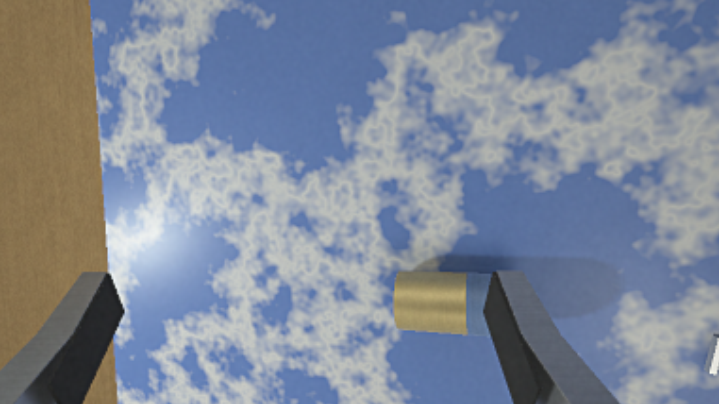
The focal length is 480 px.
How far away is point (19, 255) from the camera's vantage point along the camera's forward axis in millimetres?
1293

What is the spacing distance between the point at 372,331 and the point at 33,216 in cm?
135.7

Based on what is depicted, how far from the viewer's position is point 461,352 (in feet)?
0.76

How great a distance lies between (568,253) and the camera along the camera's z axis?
209mm

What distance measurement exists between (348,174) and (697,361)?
16.1 centimetres

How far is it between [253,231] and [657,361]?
0.616 feet

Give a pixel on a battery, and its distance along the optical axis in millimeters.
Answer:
(440, 303), 201 millimeters

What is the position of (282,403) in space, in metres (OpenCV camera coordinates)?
(-0.044, 0.111, 0.265)

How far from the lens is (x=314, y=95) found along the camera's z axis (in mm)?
222

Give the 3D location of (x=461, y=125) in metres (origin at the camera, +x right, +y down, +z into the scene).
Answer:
(0.043, -0.033, 0.208)

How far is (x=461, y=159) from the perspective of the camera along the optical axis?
0.693ft

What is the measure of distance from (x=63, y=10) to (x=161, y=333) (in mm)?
1136

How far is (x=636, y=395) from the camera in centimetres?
21.5

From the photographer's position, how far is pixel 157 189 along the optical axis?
256 millimetres

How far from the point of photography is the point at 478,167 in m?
0.21
